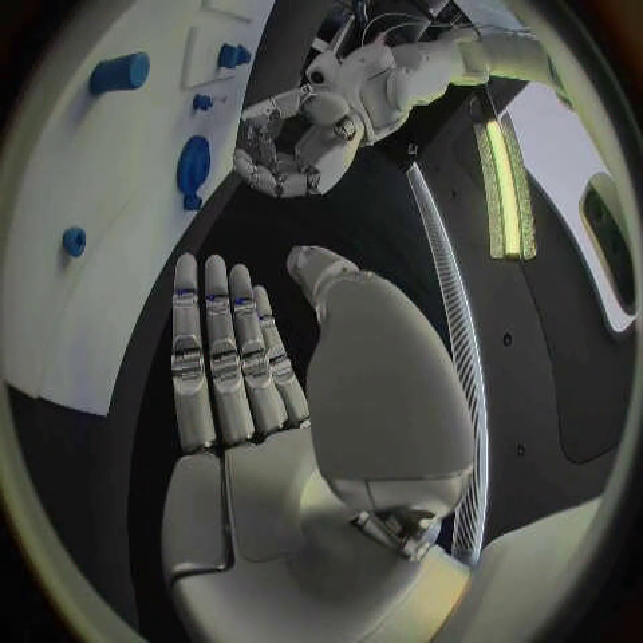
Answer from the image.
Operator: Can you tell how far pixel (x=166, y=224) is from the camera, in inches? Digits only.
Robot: 6.6
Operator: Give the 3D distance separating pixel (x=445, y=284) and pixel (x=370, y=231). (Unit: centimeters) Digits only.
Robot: 98.9
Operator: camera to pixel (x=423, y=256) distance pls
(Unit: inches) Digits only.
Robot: 62.1
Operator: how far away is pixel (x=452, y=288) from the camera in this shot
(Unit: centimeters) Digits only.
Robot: 144.9
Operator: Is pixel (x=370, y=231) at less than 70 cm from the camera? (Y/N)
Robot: N
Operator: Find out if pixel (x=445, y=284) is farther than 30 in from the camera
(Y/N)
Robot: Y
